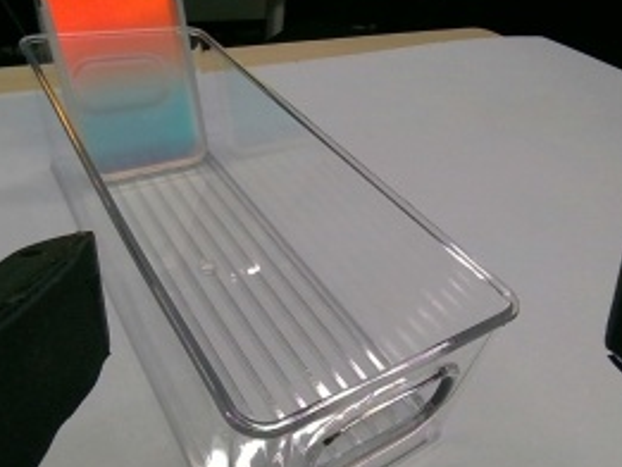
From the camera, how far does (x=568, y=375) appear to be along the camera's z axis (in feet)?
0.782

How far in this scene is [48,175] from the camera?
0.305 metres

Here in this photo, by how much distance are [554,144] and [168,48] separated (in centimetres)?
31.7

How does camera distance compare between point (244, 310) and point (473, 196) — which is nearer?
point (244, 310)

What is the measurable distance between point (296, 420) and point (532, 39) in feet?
2.282

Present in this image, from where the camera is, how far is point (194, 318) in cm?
23.4

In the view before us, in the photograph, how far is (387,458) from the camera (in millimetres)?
194

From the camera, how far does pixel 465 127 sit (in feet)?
1.426

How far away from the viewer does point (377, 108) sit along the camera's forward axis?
1.450 ft

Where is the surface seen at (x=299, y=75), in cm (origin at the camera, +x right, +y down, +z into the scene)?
(-1.0, -14.3, 47.3)

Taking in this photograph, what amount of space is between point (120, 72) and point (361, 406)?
240 millimetres

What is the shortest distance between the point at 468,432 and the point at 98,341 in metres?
0.168

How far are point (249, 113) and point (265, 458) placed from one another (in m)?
0.206

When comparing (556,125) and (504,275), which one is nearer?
(504,275)

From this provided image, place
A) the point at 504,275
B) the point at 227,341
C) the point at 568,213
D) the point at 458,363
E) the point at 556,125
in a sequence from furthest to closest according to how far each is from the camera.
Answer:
the point at 556,125 > the point at 568,213 > the point at 504,275 > the point at 227,341 > the point at 458,363

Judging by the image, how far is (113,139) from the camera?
30.5 cm

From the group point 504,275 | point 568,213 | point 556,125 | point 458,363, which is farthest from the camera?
point 556,125

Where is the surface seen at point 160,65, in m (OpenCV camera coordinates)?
(-0.087, -0.098, 0.307)

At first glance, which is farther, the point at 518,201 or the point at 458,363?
the point at 518,201

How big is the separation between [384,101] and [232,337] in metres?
0.296

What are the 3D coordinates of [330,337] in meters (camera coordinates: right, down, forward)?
(0.009, 0.048, 0.237)

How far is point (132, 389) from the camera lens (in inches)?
7.98

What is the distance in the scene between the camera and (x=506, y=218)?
1.104 ft
